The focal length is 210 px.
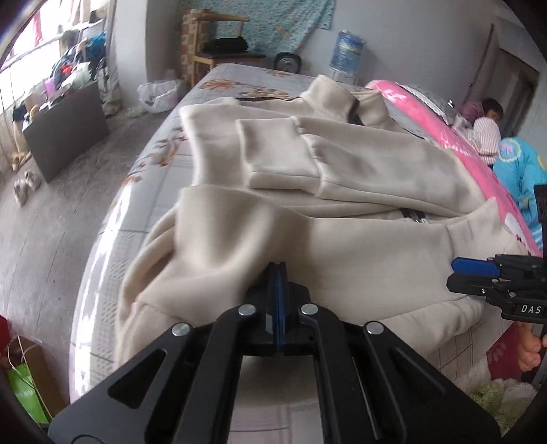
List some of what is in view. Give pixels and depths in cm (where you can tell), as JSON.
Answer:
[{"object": "dark box", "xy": [65, 133]}, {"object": "child", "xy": [485, 126]}, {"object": "green bag", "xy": [24, 386]}, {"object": "large cream zip-up jacket", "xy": [359, 164], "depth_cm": 22.5}, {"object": "grey flowered sheet", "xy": [150, 164], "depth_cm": 19.4}, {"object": "pink quilt", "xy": [454, 136]}]

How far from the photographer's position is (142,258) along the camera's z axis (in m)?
0.115

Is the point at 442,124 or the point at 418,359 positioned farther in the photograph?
the point at 442,124

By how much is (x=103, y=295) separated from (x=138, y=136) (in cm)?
126.1

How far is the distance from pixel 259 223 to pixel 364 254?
83mm

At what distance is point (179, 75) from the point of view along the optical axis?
1359 millimetres

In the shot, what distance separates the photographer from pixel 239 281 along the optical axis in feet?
0.376

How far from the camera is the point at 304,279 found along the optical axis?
133 mm

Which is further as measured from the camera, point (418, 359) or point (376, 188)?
point (376, 188)

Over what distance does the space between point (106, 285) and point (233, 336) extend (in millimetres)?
121

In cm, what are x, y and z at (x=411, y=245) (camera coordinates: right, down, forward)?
(12.5, 2.5, 16.1)

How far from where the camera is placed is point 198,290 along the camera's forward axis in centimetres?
11.0

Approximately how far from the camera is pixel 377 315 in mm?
125

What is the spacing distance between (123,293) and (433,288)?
242 millimetres

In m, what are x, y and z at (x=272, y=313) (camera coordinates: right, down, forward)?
(-0.001, 0.038, 0.080)

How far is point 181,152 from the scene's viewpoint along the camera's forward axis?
0.691ft

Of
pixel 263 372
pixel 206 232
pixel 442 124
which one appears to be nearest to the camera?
pixel 263 372

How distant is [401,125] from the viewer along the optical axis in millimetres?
418
